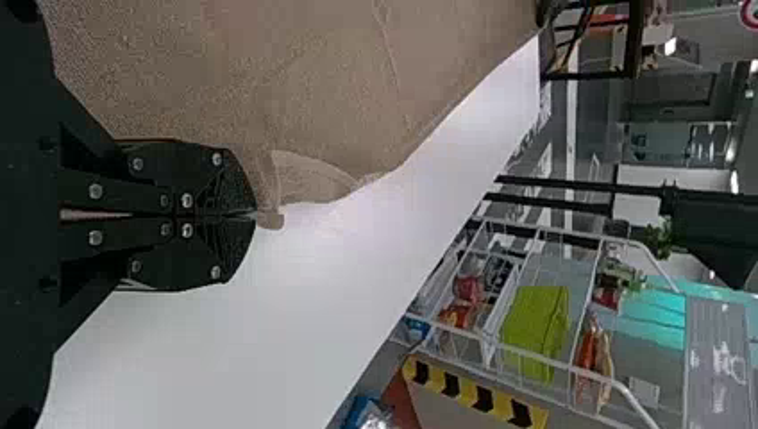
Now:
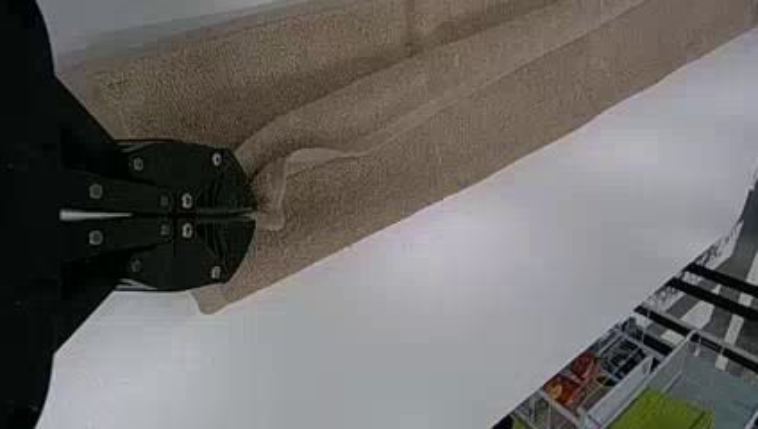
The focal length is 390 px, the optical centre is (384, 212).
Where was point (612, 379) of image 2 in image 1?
[493, 296]
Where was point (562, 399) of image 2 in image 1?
[459, 324]
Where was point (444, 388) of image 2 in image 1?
[318, 304]
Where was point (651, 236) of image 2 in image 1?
[476, 124]
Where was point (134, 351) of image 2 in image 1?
out of view
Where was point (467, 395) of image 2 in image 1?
[347, 308]
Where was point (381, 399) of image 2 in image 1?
[243, 329]
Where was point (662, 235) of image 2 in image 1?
[484, 123]
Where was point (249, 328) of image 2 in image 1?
out of view
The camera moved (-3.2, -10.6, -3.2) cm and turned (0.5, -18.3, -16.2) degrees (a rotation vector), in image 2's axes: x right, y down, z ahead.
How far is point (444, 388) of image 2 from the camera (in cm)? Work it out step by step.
Same point in image 1: (318, 304)
Lens distortion: small
Without the rotation = (318, 304) rotated by (-0.5, 18.3, 16.2) degrees = (419, 302)
Disparity in y = 302 - 388 = -86 px
Pixels from centre = 302 - 212 = 90 px
Depth = (focal length * move down - pixels from centre * move ahead) / disparity = (390 * (-10.6) - 90 * (-3.2)) / (-86) = (-4134 - (-288)) / (-86) = -3846 / (-86) = 44.7 cm
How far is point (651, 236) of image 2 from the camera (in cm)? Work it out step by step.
Same point in image 1: (476, 124)
Lens distortion: small
Without the rotation = (476, 124) rotated by (-0.5, 18.3, 16.2) degrees = (647, 167)
Disparity in y = 167 - 236 = -69 px
Pixels from centre = 167 - 212 = -45 px
Depth = (focal length * move down - pixels from centre * move ahead) / disparity = (390 * (-10.6) - (-45) * (-3.2)) / (-69) = (-4134 - 144) / (-69) = -4278 / (-69) = 62.0 cm
